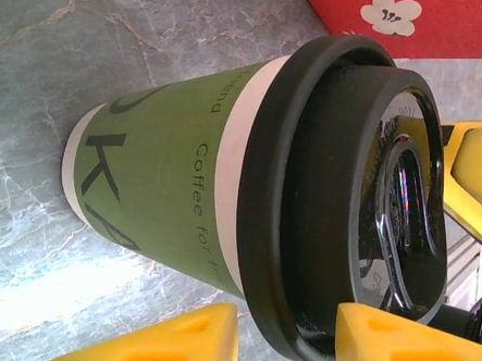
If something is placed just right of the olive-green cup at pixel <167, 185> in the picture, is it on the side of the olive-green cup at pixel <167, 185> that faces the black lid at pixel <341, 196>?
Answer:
yes
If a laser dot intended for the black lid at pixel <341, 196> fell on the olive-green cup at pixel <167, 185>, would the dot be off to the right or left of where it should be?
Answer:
left
